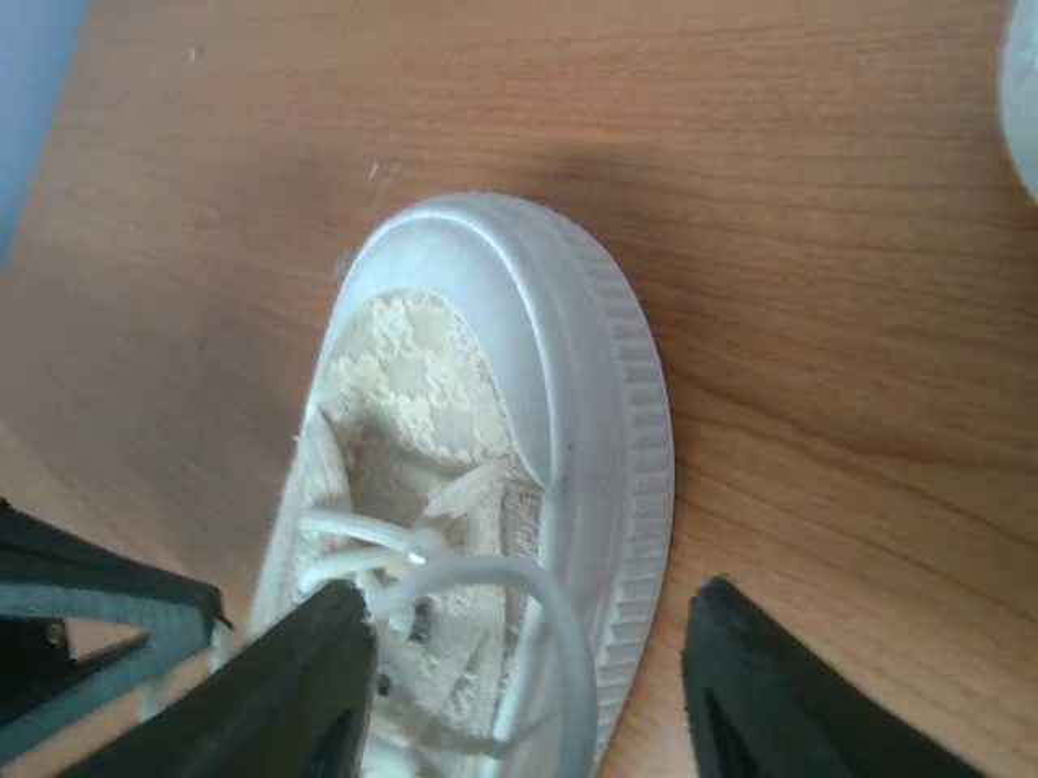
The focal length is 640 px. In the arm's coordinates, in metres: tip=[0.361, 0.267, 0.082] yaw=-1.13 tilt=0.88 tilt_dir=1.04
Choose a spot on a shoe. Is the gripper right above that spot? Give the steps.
Shoe: pixel (466, 430)
Going straight down, the gripper lands at: (694, 589)
Offset right in the picture ~ -0.042 m
Offset up in the picture ~ 0.037 m
Picture right, in the arm's axes = (cos(yaw), sin(yaw)) = (cos(-1.13), sin(-1.13)) = (0.427, -0.904)
Picture up, in the arm's axes = (-sin(yaw), cos(yaw)) = (0.904, 0.427)
Move = offset right * picture right + offset up * picture up = -0.042 * (0.427, -0.904) + 0.037 * (0.904, 0.427) = (0.016, 0.054) m
New position = tip + move = (0.361, 0.267) + (0.016, 0.054) = (0.377, 0.321) m
Length of the move = sqrt(0.016**2 + 0.054**2) = 0.056 m
Lined up (within 0.02 m)? 0.056 >= 0.02, so no
